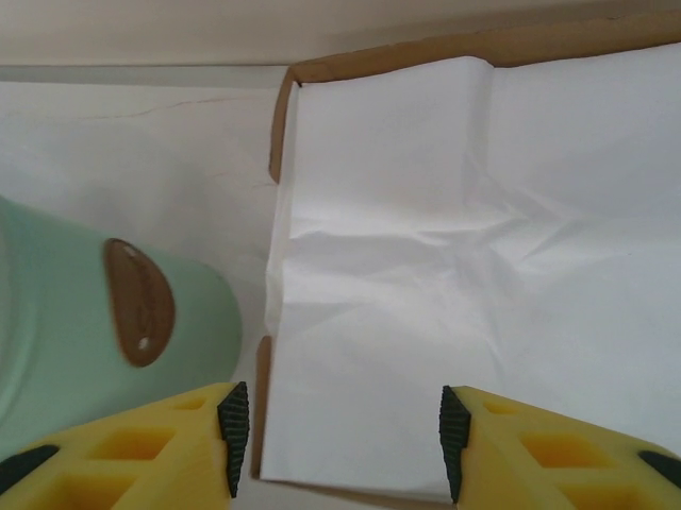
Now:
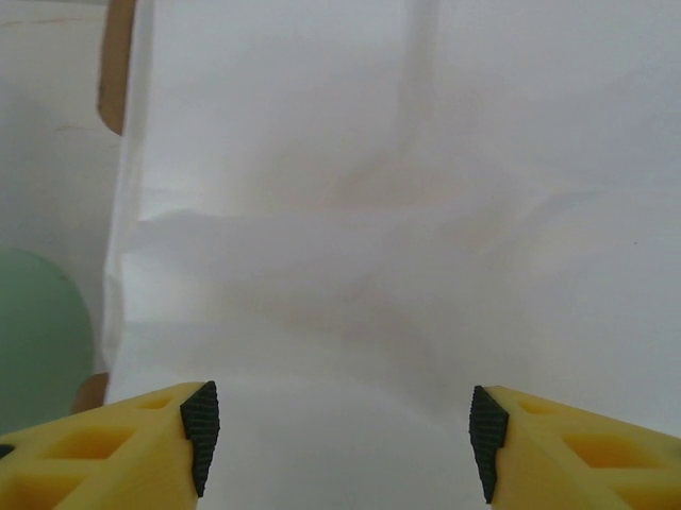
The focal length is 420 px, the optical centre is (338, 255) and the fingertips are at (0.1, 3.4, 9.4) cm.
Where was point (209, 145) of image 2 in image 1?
[336, 189]
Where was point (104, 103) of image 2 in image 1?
[272, 164]
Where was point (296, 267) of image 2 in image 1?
[393, 268]
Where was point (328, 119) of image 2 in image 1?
[416, 171]
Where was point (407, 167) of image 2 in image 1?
[469, 201]
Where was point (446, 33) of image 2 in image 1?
[496, 112]
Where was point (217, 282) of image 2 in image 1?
[342, 277]
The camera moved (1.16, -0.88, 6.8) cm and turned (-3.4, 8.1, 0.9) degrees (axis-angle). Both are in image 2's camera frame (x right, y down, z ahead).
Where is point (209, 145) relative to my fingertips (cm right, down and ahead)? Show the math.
Same point in image 1: (336, 189)
Lens distortion: small
Corrected for the turn = (336, 189) rotated by (3.4, -8.1, -0.9) degrees = (275, 163)
Disparity in x = 275 - 209 = 66 px
Pixels from centre = 275 - 338 = -63 px
Depth = (focal length · move right - pixels from centre · move ahead) / disparity = (420 · 1.16 - (-63) · 6.8) / 66 = (487.2 - (-428.4)) / 66 = 915.6 / 66 = 13.9 cm
Right of the camera = (x - centre x) · depth / focal length = (209 - 338) · 13.9 / 420 = -4.3 cm
Down from the camera = (y - centre y) · depth / focal length = (145 - 255) · 13.9 / 420 = -3.6 cm
Offset = (right, down, depth) - fingertips = (-4.3, -3.6, 13.9) - (0.1, 3.4, 9.4) = (-4.4, -7.0, 4.5) cm
Would the fingertips close on that exact spot? no
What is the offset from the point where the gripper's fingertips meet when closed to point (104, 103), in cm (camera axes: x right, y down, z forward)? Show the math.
Same point in image 1: (272, 164)
Lens distortion: small
Corrected for the turn = (272, 164) rotated by (3.4, -8.1, -0.9) degrees = (206, 136)
Disparity in x = 206 - 104 = 102 px
Pixels from centre = 206 - 338 = -132 px
Depth = (focal length · move right - pixels from centre · move ahead) / disparity = (420 · 1.16 - (-132) · 6.8) / 102 = (487.2 - (-897.6)) / 102 = 1384.8 / 102 = 13.6 cm
Right of the camera = (x - centre x) · depth / focal length = (104 - 338) · 13.6 / 420 = -7.6 cm
Down from the camera = (y - centre y) · depth / focal length = (103 - 255) · 13.6 / 420 = -4.9 cm
Offset = (right, down, depth) - fingertips = (-7.6, -4.9, 13.6) - (0.1, 3.4, 9.4) = (-7.7, -8.3, 4.2) cm
Would the fingertips close on that exact spot? no
